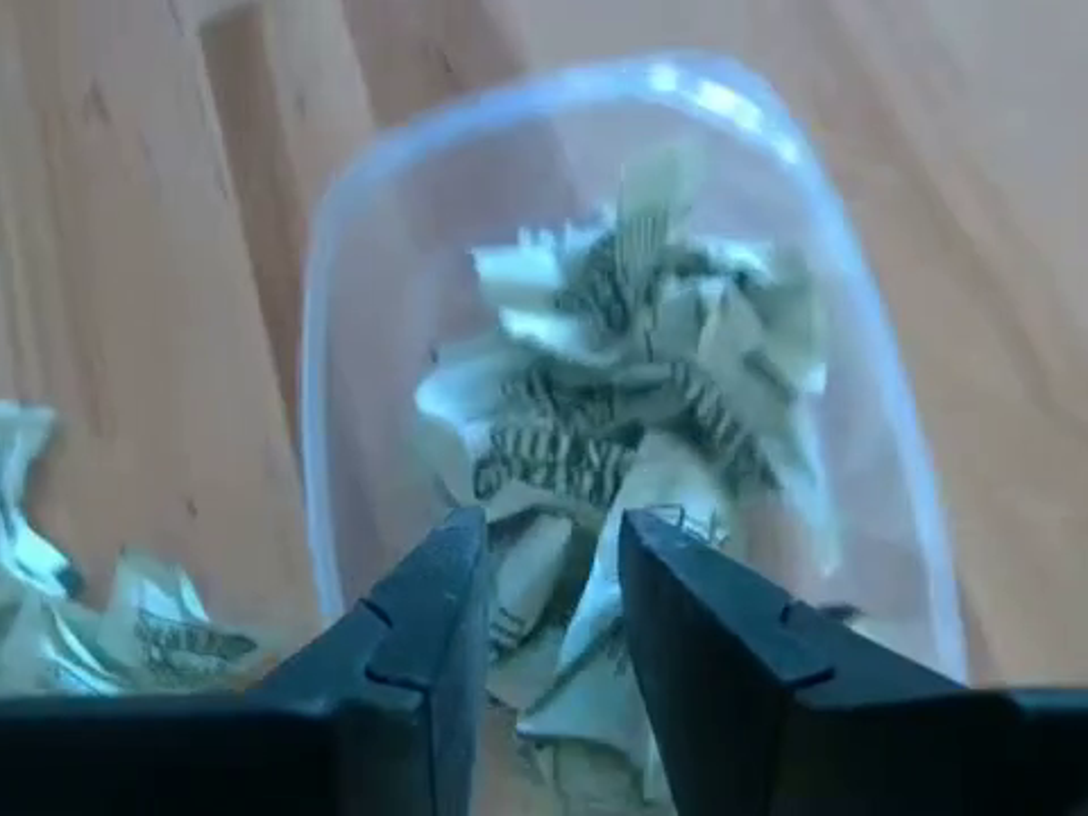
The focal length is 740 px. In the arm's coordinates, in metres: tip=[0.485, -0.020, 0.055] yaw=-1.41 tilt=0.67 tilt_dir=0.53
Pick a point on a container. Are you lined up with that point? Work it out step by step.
Container: pixel (504, 162)
Spot straight below the gripper: (582, 545)
Gap right in the image ≈ -0.022 m
Gap up in the image ≈ 0.100 m
Image right, in the arm's axes = (cos(yaw), sin(yaw)) = (cos(-1.41), sin(-1.41)) = (0.160, -0.987)
Image up, in the arm's axes = (-sin(yaw), cos(yaw)) = (0.987, 0.160)
Move = gap right * image right + gap up * image up = -0.022 * (0.160, -0.987) + 0.100 * (0.987, 0.160) = (0.095, 0.038) m
Goal = tip + move = (0.485, -0.020) + (0.095, 0.038) = (0.580, 0.018) m
Length of the move = sqrt(0.095^2 + 0.038^2) = 0.102 m
Lined up (within 0.02 m)? 0.102 >= 0.02, so no
